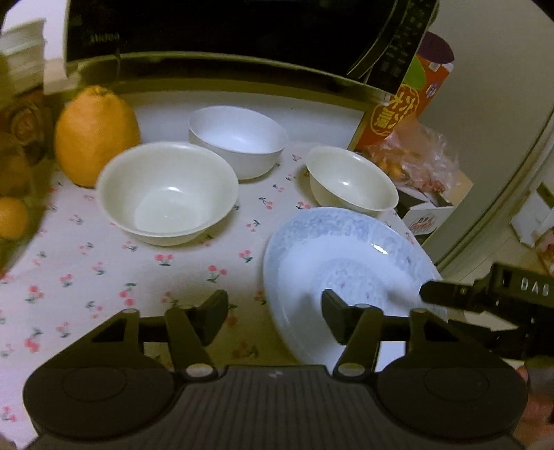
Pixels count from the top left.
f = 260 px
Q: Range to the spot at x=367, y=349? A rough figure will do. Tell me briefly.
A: Maybe 68 mm.
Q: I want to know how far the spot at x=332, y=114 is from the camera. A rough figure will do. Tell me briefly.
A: Approximately 377 mm.
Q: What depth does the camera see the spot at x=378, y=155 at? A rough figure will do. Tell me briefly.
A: Somewhere near 550 mm.
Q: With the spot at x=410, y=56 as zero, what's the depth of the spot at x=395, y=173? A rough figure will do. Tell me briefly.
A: About 255 mm further away.
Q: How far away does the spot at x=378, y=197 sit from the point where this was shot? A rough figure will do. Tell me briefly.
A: Around 283 mm.
